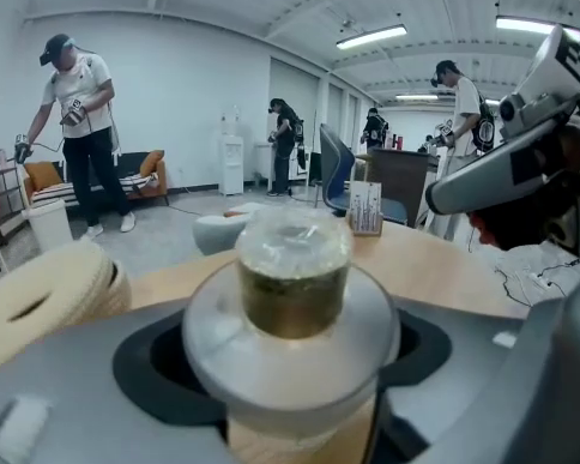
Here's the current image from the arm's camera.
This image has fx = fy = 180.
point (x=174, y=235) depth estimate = 1.332 m.
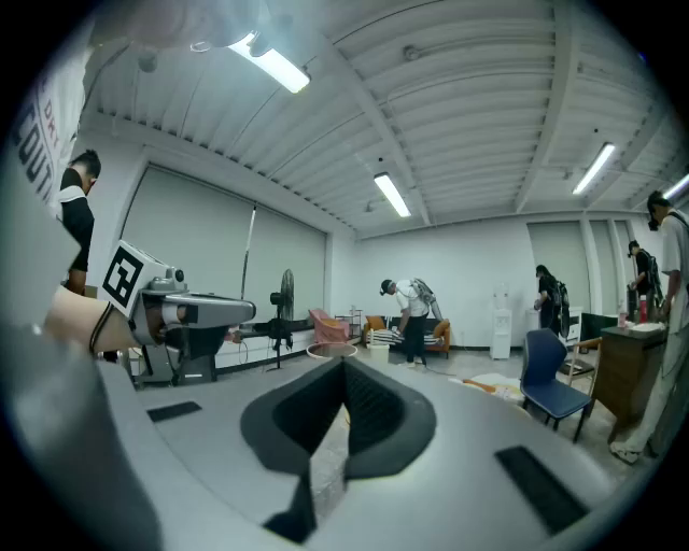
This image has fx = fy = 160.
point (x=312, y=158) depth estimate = 1.906 m.
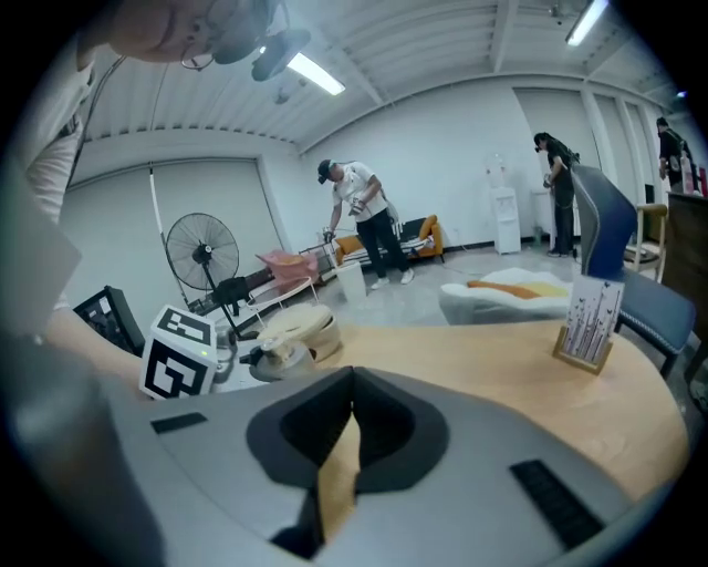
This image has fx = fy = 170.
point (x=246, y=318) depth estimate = 2.004 m.
